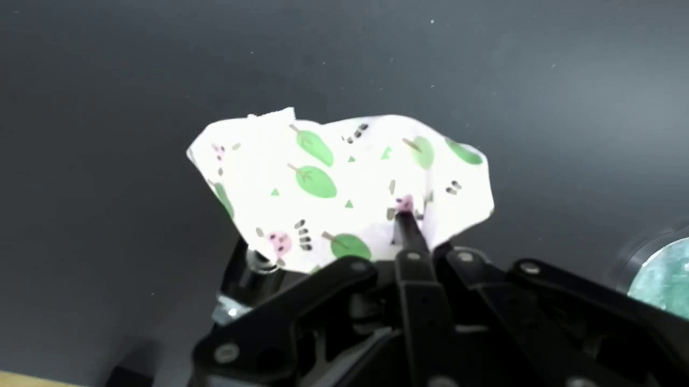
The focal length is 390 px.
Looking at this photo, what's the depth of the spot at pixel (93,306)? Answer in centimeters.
~39.9 cm
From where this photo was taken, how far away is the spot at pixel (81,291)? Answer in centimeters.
~39.2 cm
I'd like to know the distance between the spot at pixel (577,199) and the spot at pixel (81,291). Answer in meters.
~0.556 m
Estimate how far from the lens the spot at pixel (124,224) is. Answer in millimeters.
~380 mm
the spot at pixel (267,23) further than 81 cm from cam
no
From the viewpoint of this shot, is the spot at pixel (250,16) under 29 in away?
yes
